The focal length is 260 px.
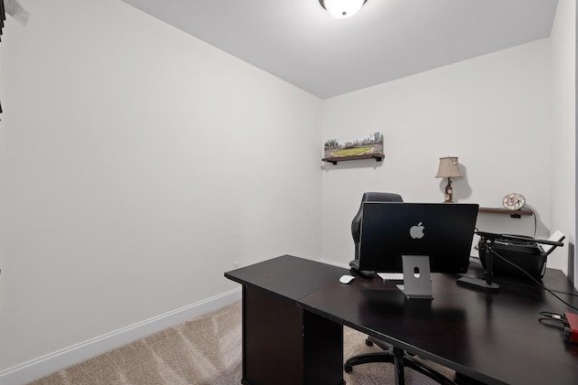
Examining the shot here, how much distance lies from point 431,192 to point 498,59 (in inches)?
59.0

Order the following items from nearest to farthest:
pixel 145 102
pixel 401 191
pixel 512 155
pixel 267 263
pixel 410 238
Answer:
pixel 410 238, pixel 267 263, pixel 145 102, pixel 512 155, pixel 401 191

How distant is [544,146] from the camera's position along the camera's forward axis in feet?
8.00

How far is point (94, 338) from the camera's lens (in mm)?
1854

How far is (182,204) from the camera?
237 centimetres

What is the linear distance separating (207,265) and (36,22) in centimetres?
219

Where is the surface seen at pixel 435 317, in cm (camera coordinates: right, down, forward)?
(58, 49, 100)

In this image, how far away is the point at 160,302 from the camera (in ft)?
7.26

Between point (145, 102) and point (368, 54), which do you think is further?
point (368, 54)

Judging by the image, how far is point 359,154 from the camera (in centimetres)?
349

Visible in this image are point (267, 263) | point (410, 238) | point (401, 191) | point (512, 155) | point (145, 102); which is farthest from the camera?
point (401, 191)

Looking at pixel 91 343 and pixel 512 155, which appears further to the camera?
pixel 512 155

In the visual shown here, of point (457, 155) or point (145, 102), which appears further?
point (457, 155)

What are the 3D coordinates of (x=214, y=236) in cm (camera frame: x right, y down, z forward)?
(-77, 45, 263)

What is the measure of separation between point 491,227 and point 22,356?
4.04 m

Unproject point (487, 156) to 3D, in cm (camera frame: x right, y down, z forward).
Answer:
(210, -38, 273)

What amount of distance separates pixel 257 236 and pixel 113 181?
1.57m

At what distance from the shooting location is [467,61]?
282 cm

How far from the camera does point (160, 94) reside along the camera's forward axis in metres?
2.22

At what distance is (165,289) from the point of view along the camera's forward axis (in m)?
2.25

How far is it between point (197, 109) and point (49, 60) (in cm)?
105

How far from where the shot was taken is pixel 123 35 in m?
2.00

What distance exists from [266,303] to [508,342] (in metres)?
1.04
